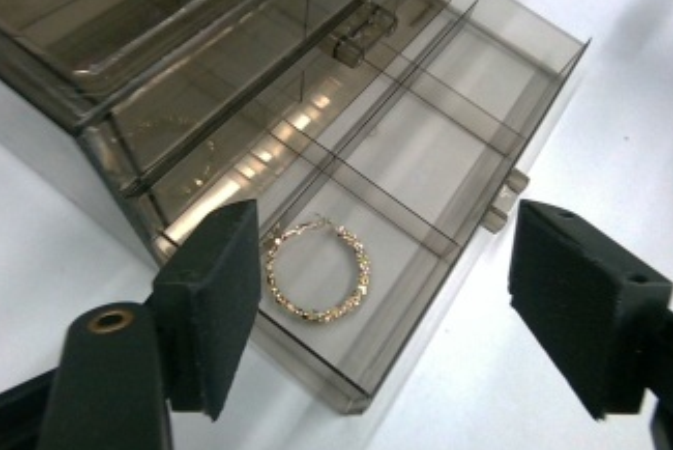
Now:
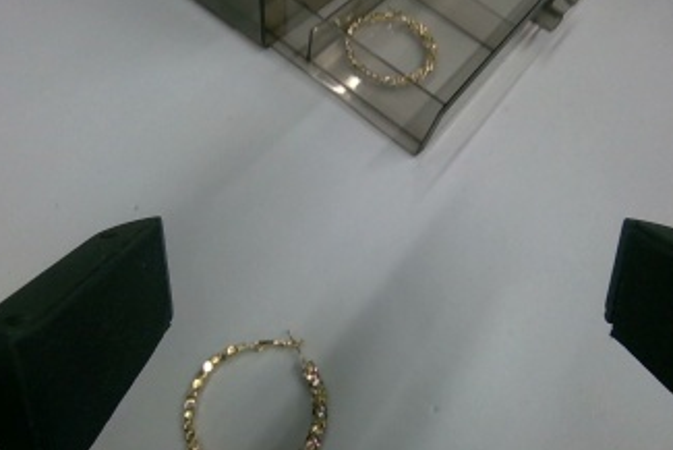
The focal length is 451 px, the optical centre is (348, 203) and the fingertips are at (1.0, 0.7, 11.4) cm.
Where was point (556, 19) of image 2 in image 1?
[502, 220]
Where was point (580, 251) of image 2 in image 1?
out of view
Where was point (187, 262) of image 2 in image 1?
out of view
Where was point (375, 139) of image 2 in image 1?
[300, 396]
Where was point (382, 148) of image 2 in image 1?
[306, 406]
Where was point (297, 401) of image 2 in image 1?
out of view
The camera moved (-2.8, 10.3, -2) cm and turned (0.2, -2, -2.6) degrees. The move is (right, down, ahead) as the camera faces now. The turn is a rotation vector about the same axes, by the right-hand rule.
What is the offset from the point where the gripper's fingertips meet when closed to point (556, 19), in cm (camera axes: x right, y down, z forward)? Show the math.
In image 1: (502, 220)
Lens distortion: small
Corrected for the turn = (502, 220) rotated by (-0.2, 2, 2.6) degrees = (519, 229)
Disparity in y = 229 - 19 = 210 px
Pixels from centre = 229 - 203 = 26 px
Depth = (focal length * move down - pixels from centre * move ahead) / disparity = (451 * 10.3 - 26 * (-2)) / 210 = (4645.3 - (-52)) / 210 = 4697.3 / 210 = 22.4 cm
Right of the camera = (x - centre x) * depth / focal length = (556 - 348) * 22.4 / 451 = 10.3 cm
Down from the camera = (y - centre y) * depth / focal length = (19 - 203) * 22.4 / 451 = -9.1 cm
From the fingertips = (right, down, depth) - fingertips = (10.3, -9.1, 22.4) - (1.0, 0.7, 11.4) = (9.3, -9.8, 11.0) cm
Between the fingers? no
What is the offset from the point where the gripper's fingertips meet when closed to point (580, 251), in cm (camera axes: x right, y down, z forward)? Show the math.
In image 1: out of view, so can't triangulate
Depth ≈ 18.4 cm
Right of the camera = (x - centre x) * depth / focal length = (580 - 348) * 18.4 / 451 = 9.5 cm
Down from the camera = (y - centre y) * depth / focal length = (251 - 203) * 18.4 / 451 = 2.0 cm
From the fingertips = (right, down, depth) - fingertips = (9.5, 2.0, 18.4) - (1.0, 0.7, 11.4) = (8.5, 1.3, 7.0) cm
Between the fingers? no
